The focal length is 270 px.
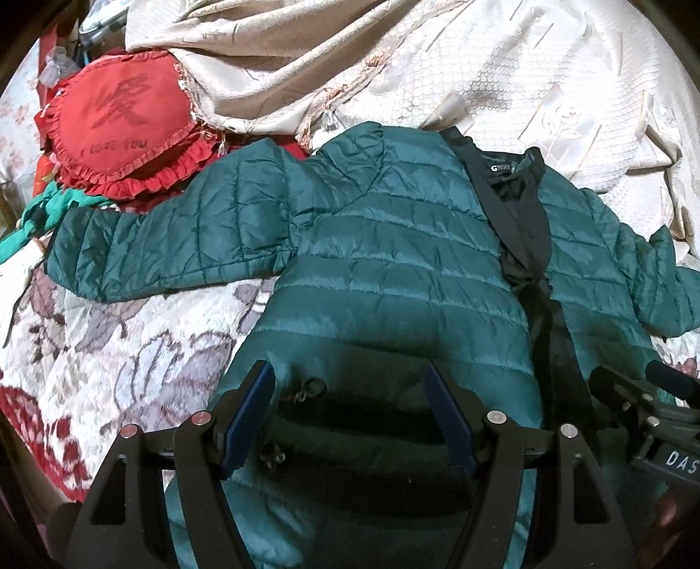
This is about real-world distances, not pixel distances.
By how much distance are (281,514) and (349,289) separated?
0.156 meters

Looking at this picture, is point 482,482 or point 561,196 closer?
point 482,482

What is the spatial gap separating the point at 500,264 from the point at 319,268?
0.589 ft

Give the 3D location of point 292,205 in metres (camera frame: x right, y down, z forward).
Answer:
(-0.057, -0.085, 0.250)

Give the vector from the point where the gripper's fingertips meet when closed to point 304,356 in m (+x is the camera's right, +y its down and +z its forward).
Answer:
(-0.028, 0.004, 0.031)

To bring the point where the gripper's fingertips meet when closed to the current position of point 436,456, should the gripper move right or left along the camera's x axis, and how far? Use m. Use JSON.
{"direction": "right", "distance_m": 0.046}

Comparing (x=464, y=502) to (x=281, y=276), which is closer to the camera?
(x=464, y=502)

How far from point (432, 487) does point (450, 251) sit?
206mm

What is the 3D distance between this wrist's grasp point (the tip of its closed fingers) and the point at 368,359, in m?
0.034

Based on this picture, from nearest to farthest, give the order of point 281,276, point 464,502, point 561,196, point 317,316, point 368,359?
point 464,502, point 368,359, point 317,316, point 281,276, point 561,196

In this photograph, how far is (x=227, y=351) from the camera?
186 mm

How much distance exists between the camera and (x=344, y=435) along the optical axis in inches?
5.11

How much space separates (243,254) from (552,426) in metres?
0.276

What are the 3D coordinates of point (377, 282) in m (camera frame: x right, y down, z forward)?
(0.021, -0.008, 0.207)

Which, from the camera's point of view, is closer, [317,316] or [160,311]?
[317,316]

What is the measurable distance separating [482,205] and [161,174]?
19.41 inches

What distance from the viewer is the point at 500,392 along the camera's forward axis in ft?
0.466

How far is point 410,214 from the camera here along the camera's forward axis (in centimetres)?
26.7

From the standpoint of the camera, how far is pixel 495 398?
13.9 centimetres

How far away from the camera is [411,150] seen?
29.1 centimetres

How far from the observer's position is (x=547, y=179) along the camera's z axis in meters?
0.285

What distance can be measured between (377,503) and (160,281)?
0.265 m

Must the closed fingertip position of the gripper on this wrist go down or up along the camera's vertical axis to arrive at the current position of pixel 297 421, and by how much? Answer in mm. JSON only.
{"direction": "down", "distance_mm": 35}

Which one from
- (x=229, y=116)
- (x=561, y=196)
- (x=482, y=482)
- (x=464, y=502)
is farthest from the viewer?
(x=229, y=116)

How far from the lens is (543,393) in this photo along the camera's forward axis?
0.138 m

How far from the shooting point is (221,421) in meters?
0.071

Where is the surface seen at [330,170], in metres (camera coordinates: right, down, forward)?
(-0.024, -0.146, 0.299)
